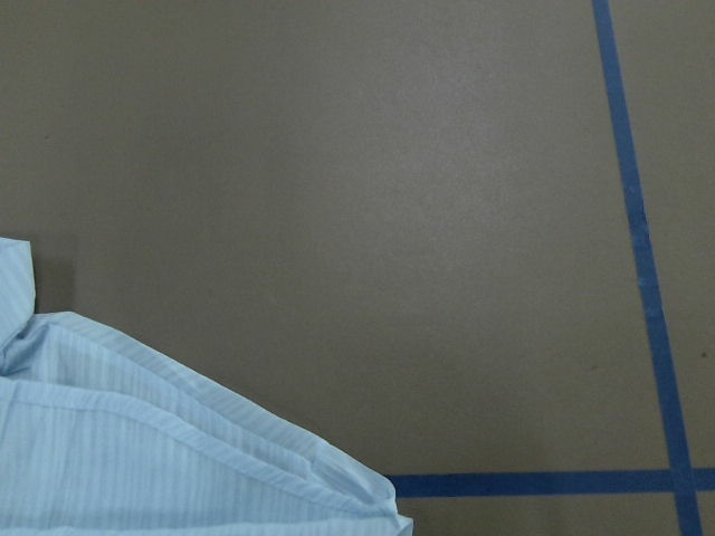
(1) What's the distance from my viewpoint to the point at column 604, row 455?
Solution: 24.0 centimetres
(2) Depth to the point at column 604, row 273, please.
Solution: 26.5 centimetres
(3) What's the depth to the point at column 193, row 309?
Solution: 26.1 centimetres
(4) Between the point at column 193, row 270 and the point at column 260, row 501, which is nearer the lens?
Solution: the point at column 260, row 501
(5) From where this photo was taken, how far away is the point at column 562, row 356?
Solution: 25.3 centimetres
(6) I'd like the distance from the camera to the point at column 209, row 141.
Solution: 28.9 centimetres
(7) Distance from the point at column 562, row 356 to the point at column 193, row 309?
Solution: 18.4 centimetres
